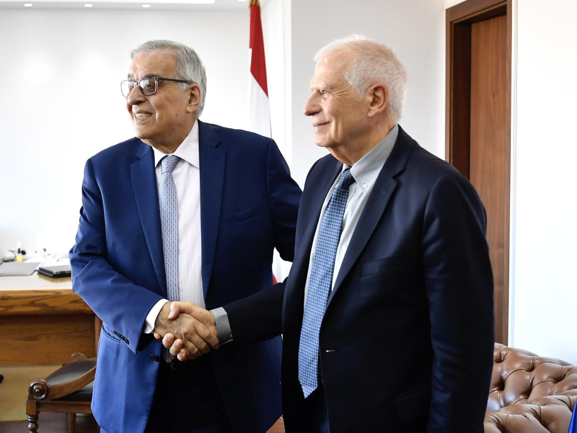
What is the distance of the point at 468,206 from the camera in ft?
4.16

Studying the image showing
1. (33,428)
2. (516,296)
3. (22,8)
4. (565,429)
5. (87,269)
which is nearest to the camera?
(87,269)

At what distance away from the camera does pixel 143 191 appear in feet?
5.67

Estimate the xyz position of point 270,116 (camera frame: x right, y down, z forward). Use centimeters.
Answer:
(-15, -83, 498)

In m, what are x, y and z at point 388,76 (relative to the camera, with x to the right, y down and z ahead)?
(0.24, -0.33, 1.43)

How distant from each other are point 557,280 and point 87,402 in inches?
94.3

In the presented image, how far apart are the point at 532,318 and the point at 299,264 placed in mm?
2206

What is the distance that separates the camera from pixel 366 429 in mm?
1341

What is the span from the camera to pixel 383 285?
1292 millimetres

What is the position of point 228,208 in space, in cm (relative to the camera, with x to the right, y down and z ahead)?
(-18, -2, 174)

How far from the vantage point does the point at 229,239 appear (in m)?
1.72

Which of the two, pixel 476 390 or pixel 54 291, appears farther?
pixel 54 291

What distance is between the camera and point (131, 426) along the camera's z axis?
165 cm

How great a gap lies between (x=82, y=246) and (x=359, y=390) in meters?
0.92

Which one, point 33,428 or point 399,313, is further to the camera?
point 33,428

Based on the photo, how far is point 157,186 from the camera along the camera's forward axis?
177 cm

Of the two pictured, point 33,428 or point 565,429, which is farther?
point 33,428

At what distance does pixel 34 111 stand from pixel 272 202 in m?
4.40

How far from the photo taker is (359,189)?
1.45m

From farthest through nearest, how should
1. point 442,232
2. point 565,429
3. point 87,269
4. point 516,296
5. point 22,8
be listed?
point 22,8
point 516,296
point 565,429
point 87,269
point 442,232

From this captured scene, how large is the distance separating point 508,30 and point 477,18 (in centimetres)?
59

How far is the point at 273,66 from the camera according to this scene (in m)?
4.81

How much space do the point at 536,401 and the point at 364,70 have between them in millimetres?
1553
